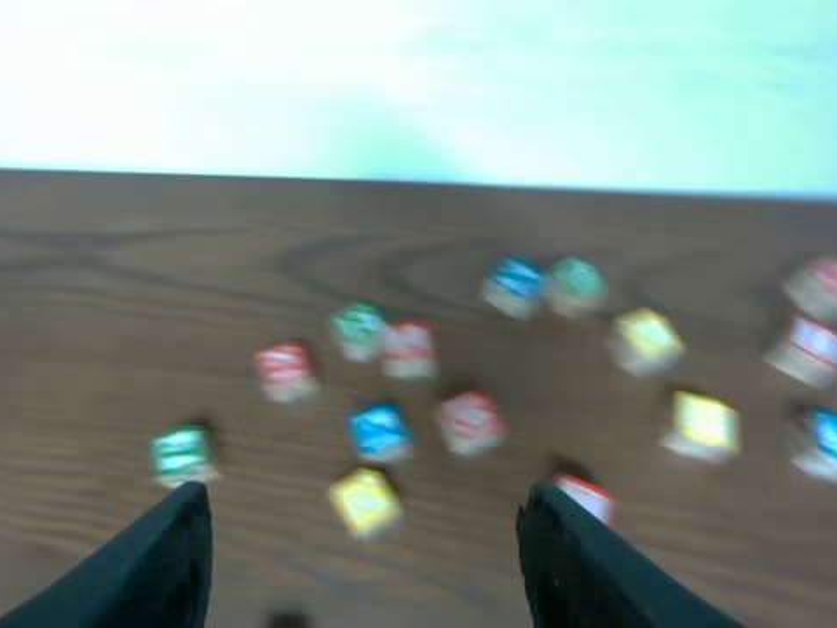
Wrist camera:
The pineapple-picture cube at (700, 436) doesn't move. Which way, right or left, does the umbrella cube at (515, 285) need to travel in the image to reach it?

right

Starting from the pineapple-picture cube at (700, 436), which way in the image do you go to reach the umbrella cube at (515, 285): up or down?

up

